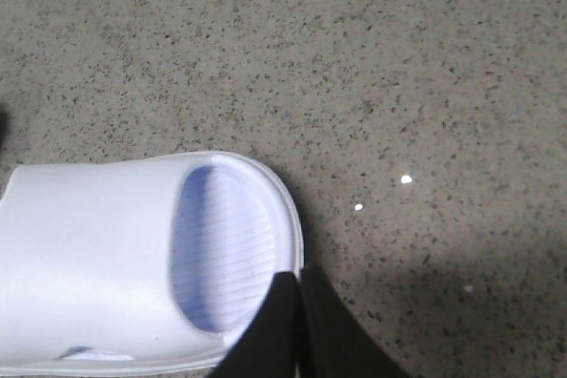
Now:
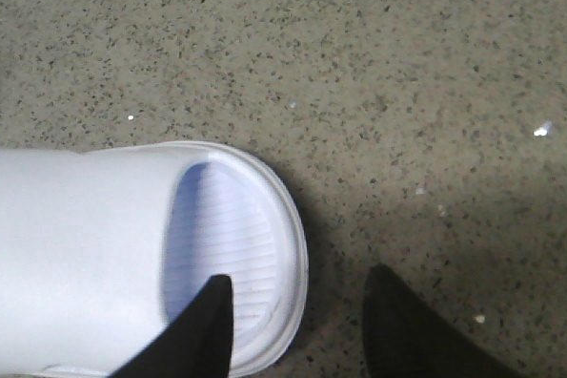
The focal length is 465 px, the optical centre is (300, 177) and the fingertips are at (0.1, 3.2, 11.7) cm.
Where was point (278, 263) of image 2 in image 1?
[277, 251]
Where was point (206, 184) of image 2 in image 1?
[211, 187]
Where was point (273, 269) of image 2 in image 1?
[272, 257]
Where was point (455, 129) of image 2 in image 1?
[435, 122]
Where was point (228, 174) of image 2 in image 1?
[231, 175]
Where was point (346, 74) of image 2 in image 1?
[335, 85]
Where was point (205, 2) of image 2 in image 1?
[209, 37]
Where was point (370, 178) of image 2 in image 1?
[360, 172]
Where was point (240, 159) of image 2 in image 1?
[242, 161]
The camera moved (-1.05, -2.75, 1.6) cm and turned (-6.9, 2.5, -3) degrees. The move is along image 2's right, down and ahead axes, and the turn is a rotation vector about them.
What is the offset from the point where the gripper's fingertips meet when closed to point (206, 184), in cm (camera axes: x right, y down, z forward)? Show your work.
Match in image 1: (211, 187)
Lens distortion: small
Corrected for the turn = (211, 187) rotated by (6.9, -2.5, 3) degrees = (190, 125)
Parallax in y = 125 - 184 = -59 px
Pixels from centre = 125 - 177 = -52 px
Depth = (focal length * move down - pixels from centre * move ahead) / parallax = (465 * (-2.75) - (-52) * 1.6) / (-59) = (-1278.75 - (-83.2)) / (-59) = -1195.55 / (-59) = 20.3 cm
Right of the camera = (x - centre x) * depth / focal length = (206 - 300) * 20.3 / 465 = -4.1 cm
Down from the camera = (y - centre y) * depth / focal length = (184 - 177) * 20.3 / 465 = 0.3 cm
From the fingertips = (right, down, depth) - fingertips = (-4.1, 0.3, 20.3) - (0.1, 3.2, 11.7) = (-4.2, -2.9, 8.6) cm
Is that point where the fingertips would close? no
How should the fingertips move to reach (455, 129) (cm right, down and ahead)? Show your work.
Match in image 1: (435, 122)
Lens distortion: small
Corrected for the turn = (435, 122) rotated by (6.9, -2.5, 3) degrees = (420, 72)
Parallax in y = 72 - 129 = -57 px
Pixels from centre = 72 - 177 = -105 px
Depth = (focal length * move down - pixels from centre * move ahead) / parallax = (465 * (-2.75) - (-105) * 1.6) / (-57) = (-1278.75 - (-168)) / (-57) = -1110.75 / (-57) = 19.5 cm
Right of the camera = (x - centre x) * depth / focal length = (455 - 300) * 19.5 / 465 = 6.5 cm
Down from the camera = (y - centre y) * depth / focal length = (129 - 177) * 19.5 / 465 = -2.0 cm
From the fingertips = (right, down, depth) - fingertips = (6.5, -2.0, 19.5) - (0.1, 3.2, 11.7) = (6.4, -5.2, 7.8) cm
Is that point where the fingertips would close? no
